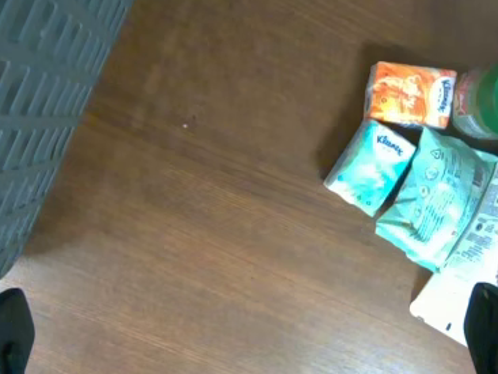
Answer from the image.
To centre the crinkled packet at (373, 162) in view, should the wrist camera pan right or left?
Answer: right
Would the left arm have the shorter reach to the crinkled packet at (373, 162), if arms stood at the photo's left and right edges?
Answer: no
